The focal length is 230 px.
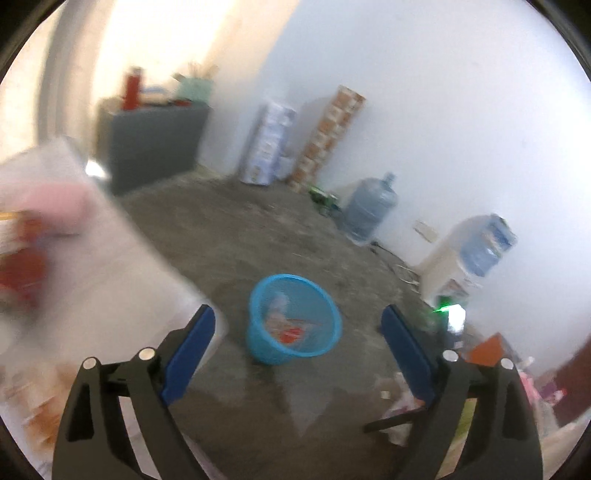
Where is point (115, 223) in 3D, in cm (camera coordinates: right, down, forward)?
(-20.9, -2.8, 20.1)

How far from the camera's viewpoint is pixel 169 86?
736 mm

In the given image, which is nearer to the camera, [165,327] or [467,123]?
[165,327]

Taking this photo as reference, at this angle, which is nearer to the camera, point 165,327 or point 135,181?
point 165,327

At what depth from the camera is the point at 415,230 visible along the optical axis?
4.371 feet

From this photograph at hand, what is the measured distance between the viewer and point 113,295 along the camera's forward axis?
152 millimetres

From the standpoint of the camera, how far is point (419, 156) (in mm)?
1129

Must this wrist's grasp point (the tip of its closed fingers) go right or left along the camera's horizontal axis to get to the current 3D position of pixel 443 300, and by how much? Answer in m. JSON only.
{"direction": "right", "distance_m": 0.232}

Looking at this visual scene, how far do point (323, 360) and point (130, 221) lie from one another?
34.96 inches

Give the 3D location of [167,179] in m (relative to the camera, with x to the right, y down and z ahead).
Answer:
(-0.654, -0.350, 0.988)

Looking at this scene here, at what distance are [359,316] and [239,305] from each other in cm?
51.1

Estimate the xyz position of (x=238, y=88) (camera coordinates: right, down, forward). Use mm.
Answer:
(-291, -824, 927)

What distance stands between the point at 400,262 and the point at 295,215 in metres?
0.785

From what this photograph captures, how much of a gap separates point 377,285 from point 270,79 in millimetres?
1223

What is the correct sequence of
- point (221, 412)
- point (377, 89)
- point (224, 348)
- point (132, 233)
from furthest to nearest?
1. point (377, 89)
2. point (224, 348)
3. point (221, 412)
4. point (132, 233)

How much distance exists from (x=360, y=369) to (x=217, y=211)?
89.6cm

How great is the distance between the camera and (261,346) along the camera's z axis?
0.555m

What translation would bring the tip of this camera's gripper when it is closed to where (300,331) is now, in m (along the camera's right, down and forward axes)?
(0.014, 0.212, 0.512)

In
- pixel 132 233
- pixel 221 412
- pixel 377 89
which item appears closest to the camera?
pixel 132 233

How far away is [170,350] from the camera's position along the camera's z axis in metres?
0.070

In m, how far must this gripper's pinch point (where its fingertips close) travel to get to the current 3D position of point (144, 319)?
0.133

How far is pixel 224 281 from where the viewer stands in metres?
0.754

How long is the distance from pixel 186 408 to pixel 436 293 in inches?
54.45

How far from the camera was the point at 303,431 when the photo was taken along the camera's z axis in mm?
495

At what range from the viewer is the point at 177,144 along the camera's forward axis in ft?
2.929

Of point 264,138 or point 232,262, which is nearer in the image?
point 232,262

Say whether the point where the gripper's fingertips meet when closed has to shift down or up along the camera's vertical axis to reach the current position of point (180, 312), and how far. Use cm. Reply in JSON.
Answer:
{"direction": "down", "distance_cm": 2.2}
